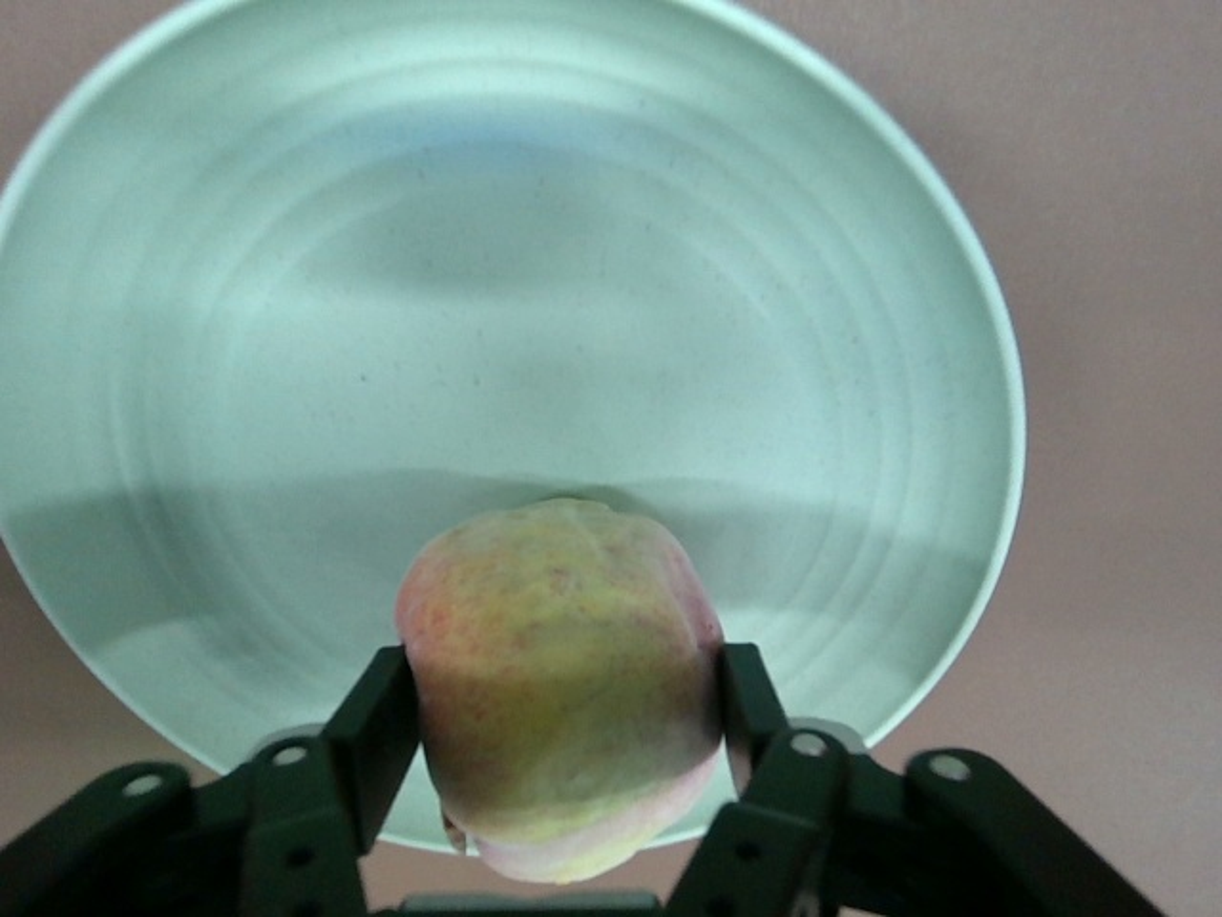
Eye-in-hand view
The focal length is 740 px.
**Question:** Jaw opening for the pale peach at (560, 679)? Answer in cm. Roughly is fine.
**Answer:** Around 6 centimeters across.

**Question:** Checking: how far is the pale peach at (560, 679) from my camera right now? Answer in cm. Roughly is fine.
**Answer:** 13 centimeters or so.

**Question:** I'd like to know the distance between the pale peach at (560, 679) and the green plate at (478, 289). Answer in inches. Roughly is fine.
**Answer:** It comes to 3 inches.

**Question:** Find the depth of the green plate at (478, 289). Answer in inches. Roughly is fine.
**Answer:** Roughly 6 inches.

